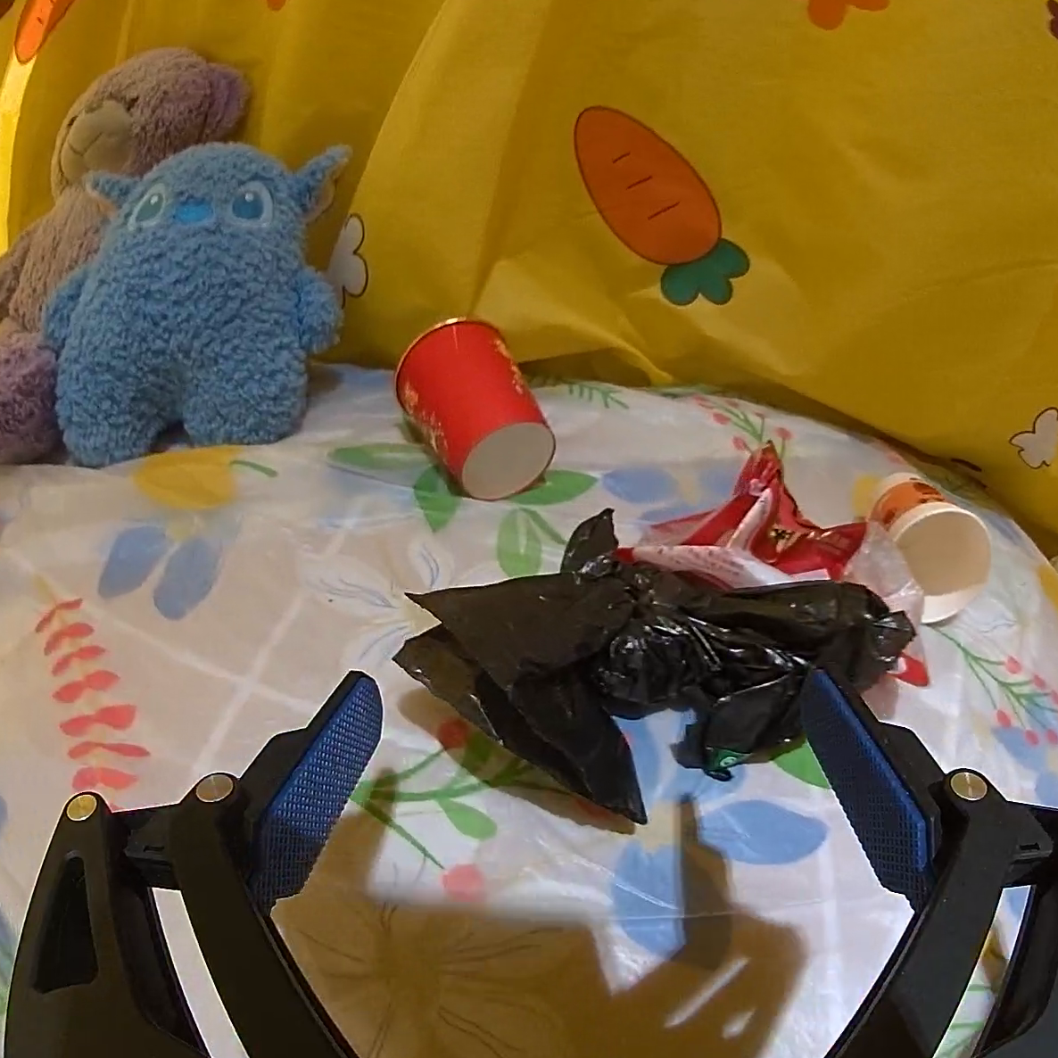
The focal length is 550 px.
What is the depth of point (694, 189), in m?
0.33
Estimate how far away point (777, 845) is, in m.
0.16
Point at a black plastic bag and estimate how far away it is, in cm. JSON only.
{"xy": [541, 662], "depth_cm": 15.0}
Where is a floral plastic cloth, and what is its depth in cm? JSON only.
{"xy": [511, 952], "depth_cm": 11.6}
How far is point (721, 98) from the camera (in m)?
0.28
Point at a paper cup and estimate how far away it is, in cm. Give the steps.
Position in the image: (462, 388)
Opposite edges: (425, 437), (526, 383)
Size in the image = √((526 - 425)² + (437 - 383)²) = 115 px
Actual size ≈ 5.8 cm
Distance = focal length · actual size / size in the image = 550 · 5.8 / 115 = 27.7 cm
